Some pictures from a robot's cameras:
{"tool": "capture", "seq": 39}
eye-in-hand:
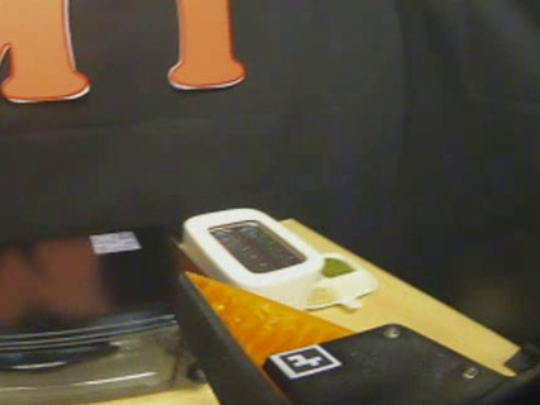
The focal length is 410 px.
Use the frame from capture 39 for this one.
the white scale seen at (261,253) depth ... 547 millimetres
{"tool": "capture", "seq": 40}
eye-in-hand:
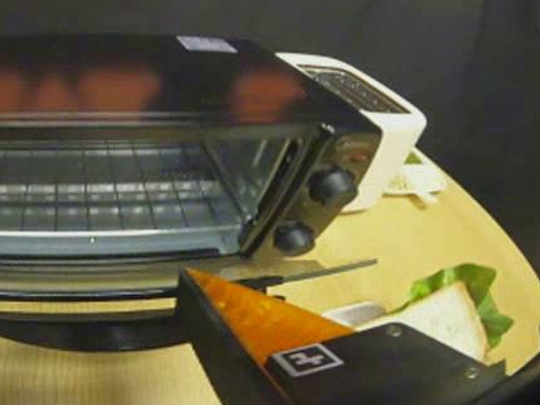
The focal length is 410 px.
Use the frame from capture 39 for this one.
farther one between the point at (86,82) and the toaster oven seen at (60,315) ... the point at (86,82)
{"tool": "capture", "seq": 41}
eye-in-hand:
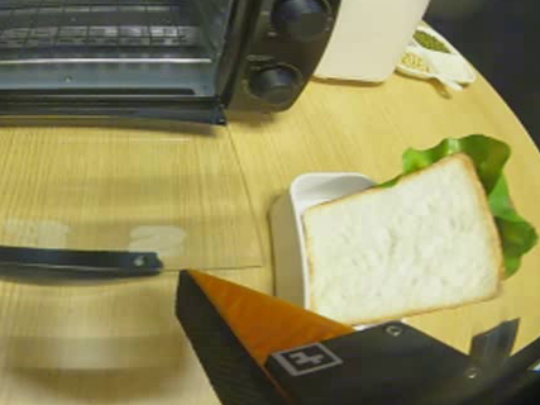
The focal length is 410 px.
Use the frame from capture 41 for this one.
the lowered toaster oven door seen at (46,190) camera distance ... 285 millimetres
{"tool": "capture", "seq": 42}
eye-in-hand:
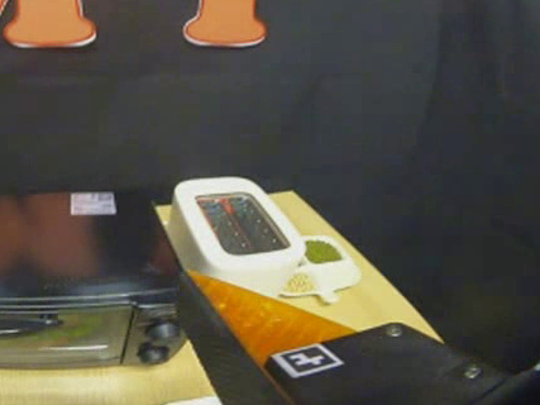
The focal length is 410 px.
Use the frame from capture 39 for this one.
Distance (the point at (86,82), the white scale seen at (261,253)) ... 423 millimetres
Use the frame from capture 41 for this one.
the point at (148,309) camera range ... 253 millimetres
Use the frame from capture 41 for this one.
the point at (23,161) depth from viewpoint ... 295 millimetres
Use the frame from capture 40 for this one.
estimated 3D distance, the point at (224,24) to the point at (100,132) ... 510 millimetres
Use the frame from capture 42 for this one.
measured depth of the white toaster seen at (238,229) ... 516 millimetres
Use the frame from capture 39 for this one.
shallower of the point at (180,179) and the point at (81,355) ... the point at (81,355)
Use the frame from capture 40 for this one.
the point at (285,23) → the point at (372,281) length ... 502 millimetres
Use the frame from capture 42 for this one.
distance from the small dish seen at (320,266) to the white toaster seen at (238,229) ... 228 millimetres
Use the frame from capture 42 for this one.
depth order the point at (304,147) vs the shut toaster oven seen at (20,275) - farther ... the point at (304,147)
